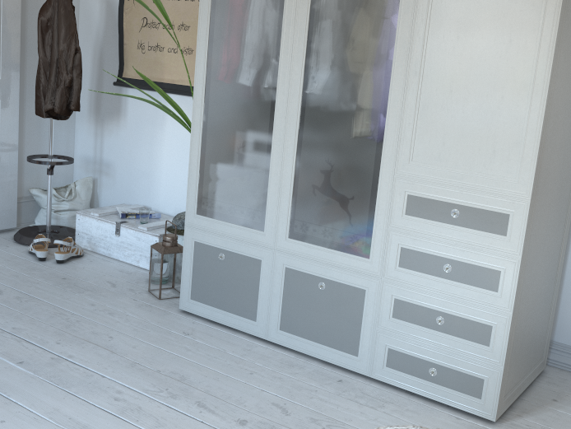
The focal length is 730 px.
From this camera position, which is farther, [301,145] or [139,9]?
[301,145]

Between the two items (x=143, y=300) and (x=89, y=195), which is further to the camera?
(x=89, y=195)

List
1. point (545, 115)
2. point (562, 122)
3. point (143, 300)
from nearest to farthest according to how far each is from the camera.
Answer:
1. point (545, 115)
2. point (562, 122)
3. point (143, 300)

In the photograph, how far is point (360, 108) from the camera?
504 cm

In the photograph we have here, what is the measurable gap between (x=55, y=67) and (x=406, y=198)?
2.23 m

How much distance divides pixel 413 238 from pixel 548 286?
2.00 feet

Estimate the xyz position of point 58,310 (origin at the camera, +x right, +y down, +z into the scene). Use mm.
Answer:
(-971, 410, 3115)

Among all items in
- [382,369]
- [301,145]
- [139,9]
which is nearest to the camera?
[382,369]

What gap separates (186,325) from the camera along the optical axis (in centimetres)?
308

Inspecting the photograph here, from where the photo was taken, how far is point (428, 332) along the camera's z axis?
101 inches

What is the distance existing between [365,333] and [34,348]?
123cm

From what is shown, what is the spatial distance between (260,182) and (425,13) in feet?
10.7

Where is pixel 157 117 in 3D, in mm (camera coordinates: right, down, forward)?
(-737, -559, 4184)

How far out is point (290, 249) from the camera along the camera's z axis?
2.86m

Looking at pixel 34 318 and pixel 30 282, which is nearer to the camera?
pixel 34 318

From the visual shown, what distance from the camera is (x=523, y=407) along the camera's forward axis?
8.62 feet

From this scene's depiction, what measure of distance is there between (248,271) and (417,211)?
801 millimetres

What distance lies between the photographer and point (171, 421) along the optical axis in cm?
230

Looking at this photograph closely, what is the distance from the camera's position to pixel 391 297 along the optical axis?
104 inches

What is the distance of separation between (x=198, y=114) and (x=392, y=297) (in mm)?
1110

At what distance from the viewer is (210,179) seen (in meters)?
5.54

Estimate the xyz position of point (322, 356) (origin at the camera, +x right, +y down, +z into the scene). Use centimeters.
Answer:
(14, 55, 284)

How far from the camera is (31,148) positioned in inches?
172
